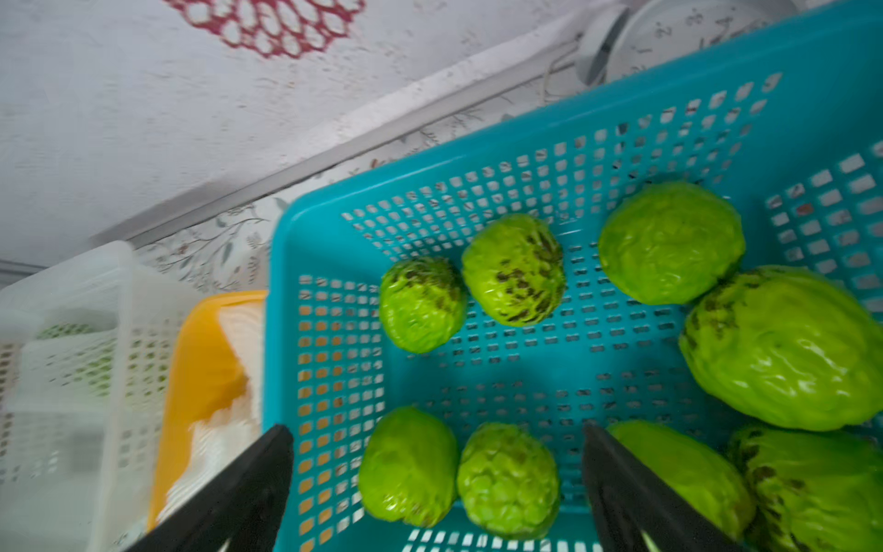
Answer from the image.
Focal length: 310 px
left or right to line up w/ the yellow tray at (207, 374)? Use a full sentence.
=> Relative to the end effector, the yellow tray at (207, 374) falls on the left.
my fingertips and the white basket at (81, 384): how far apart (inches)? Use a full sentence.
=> From the end effector fingertips to the white basket at (81, 384) it is 15.6 in.
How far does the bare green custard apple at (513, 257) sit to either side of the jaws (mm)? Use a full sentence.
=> Seen from the wrist camera, the bare green custard apple at (513, 257) is offset from the fingertips by 45 mm to the right.
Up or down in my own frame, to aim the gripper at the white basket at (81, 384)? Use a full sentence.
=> In the tool frame, the vertical direction toward the white basket at (81, 384) is down.
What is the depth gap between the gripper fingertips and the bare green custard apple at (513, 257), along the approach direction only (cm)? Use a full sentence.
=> Ignoring sideways offset, the bare green custard apple at (513, 257) is ahead of the fingertips along the gripper's axis by 11.1 cm.
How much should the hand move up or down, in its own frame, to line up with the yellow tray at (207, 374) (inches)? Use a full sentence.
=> For the arm to point straight at the yellow tray at (207, 374), its up/down shift in gripper coordinates is 5.7 in down.
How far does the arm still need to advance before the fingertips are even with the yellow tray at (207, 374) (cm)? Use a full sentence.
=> Counting only the direction the gripper points, the yellow tray at (207, 374) is ahead of the jaw tips by 17.5 cm.
